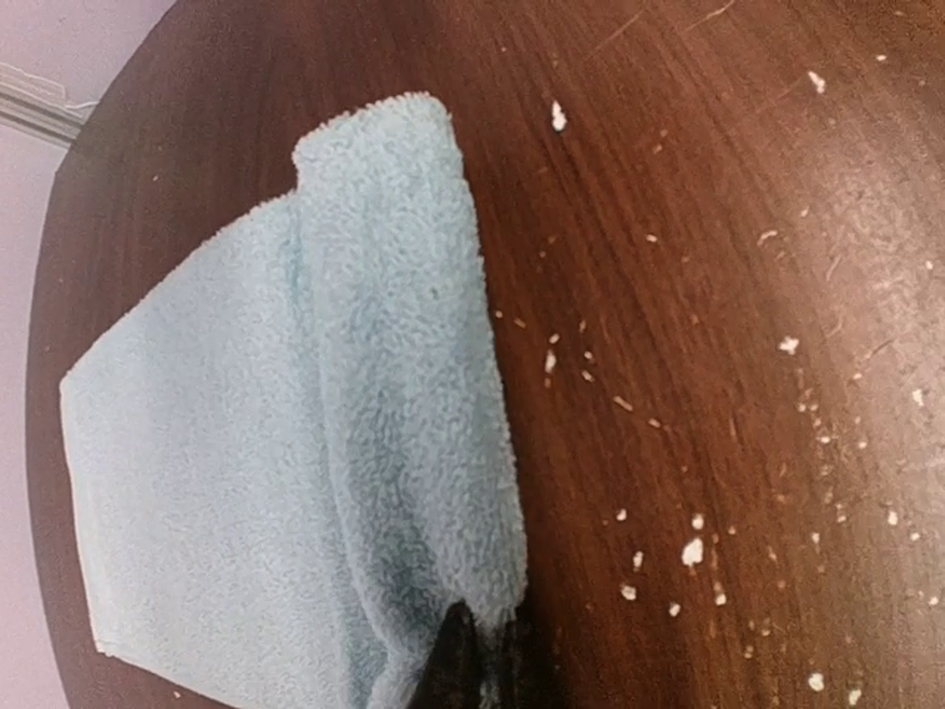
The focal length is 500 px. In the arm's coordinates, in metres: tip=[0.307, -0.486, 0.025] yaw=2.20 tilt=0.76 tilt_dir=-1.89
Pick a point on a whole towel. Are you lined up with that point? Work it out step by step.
Whole towel: pixel (287, 427)
Spot straight below the gripper: (512, 614)
Error right in the image ~ -0.060 m
Error up in the image ~ 0.043 m
Image right, in the arm's axes = (cos(yaw), sin(yaw)) = (cos(2.20), sin(2.20)) = (-0.589, 0.808)
Image up, in the arm's axes = (-sin(yaw), cos(yaw)) = (-0.808, -0.589)
Move = error right * image right + error up * image up = -0.060 * (-0.589, 0.808) + 0.043 * (-0.808, -0.589) = (0.001, -0.074) m
New position = tip + move = (0.307, -0.486) + (0.001, -0.074) = (0.308, -0.560) m
Distance to move = sqrt(0.001**2 + (-0.074)**2) = 0.074 m
Lined up (within 0.02 m)? 0.074 >= 0.02, so no
